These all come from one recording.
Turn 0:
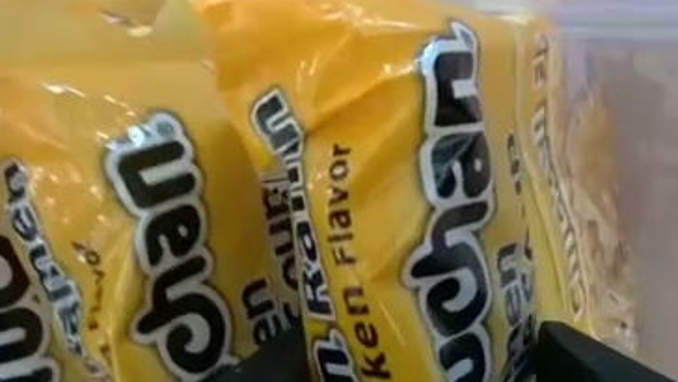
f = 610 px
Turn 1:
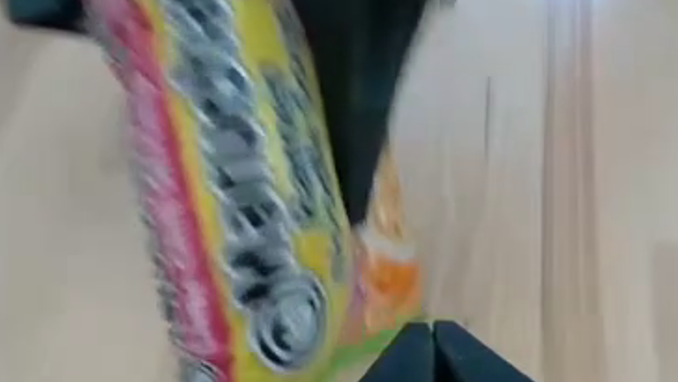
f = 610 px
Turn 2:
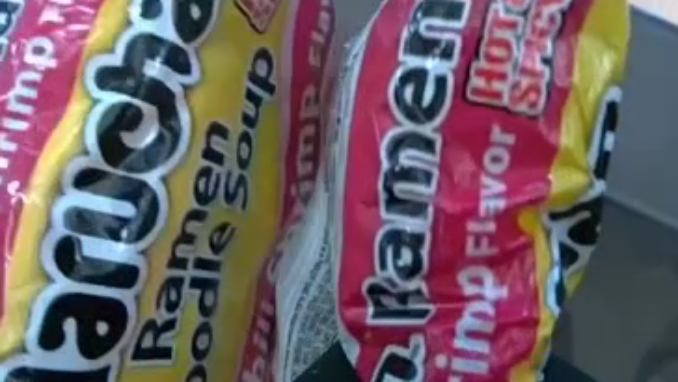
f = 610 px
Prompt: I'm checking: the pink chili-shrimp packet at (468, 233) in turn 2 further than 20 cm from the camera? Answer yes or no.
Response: no

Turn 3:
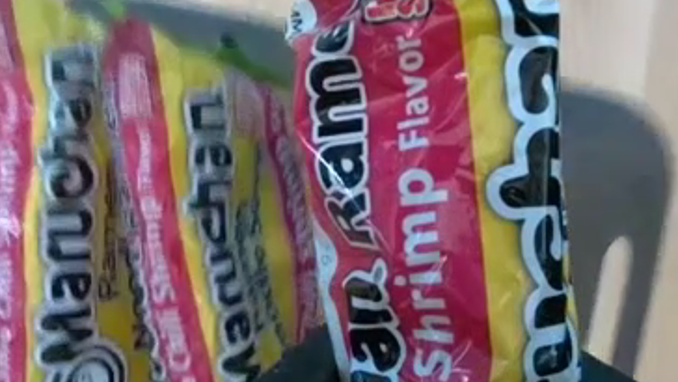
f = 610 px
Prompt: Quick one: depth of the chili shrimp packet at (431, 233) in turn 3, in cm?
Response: 7.0 cm

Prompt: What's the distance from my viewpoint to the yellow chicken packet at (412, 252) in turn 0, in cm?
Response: 7.8 cm

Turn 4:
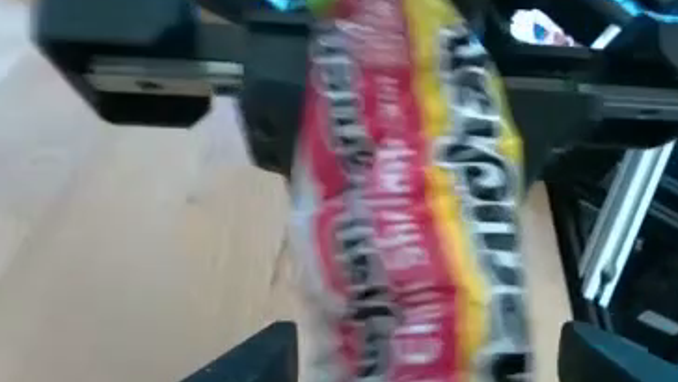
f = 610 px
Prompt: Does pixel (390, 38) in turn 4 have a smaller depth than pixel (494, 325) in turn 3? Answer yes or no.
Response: no

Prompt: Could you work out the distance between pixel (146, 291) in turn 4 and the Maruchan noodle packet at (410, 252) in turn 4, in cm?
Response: 16.6 cm

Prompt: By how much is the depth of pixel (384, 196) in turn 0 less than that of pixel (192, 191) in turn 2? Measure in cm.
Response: 2.3 cm

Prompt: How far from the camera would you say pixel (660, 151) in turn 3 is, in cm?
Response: 27.2 cm

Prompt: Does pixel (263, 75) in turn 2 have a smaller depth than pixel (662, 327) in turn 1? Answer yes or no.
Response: yes

